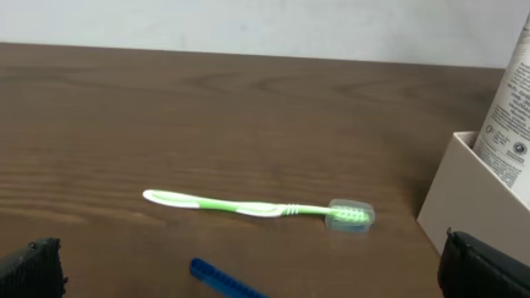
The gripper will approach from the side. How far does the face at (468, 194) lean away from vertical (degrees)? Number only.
1

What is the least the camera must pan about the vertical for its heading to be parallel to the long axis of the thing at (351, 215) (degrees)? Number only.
89

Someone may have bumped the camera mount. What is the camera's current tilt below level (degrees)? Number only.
37

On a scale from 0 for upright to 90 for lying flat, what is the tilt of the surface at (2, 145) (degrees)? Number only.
90

